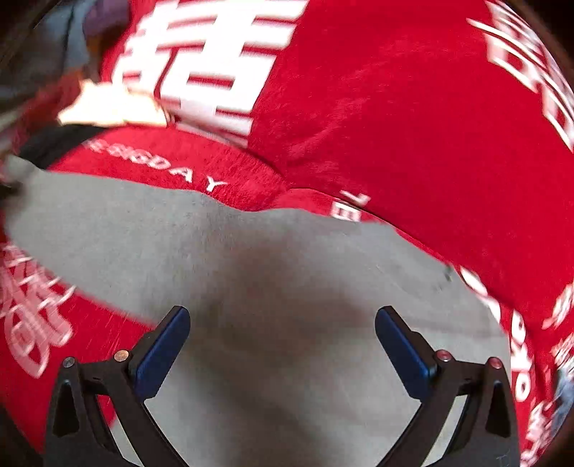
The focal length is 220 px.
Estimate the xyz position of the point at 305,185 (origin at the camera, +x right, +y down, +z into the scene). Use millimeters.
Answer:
(32, -82, 298)

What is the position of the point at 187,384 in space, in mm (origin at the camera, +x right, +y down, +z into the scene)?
(-65, 96, 119)

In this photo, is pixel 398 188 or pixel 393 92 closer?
pixel 393 92

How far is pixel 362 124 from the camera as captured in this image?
0.206 m

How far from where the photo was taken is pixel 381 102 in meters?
0.185

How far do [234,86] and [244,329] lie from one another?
0.927 ft

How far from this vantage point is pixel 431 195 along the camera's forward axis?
8.28 inches

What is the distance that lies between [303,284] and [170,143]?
0.910 feet

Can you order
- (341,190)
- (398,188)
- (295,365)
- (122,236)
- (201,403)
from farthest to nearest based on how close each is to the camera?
1. (341,190)
2. (398,188)
3. (122,236)
4. (295,365)
5. (201,403)

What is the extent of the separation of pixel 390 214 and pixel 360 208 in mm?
41

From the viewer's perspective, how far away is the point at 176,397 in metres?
0.112

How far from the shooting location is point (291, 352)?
0.149 m

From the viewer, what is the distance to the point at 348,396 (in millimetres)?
131

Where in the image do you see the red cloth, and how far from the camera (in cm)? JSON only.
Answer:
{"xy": [412, 125], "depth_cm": 18.1}

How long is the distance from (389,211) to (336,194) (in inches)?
2.90

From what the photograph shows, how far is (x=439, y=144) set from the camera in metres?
0.175

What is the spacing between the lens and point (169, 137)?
11.28 inches

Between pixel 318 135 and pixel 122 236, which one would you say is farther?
pixel 318 135
